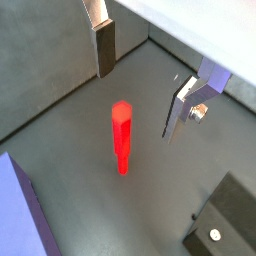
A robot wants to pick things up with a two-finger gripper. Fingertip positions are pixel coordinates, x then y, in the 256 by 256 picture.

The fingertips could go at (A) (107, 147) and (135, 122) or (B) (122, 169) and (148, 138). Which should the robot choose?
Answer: A

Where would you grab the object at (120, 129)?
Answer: [[104, 135], [139, 133]]

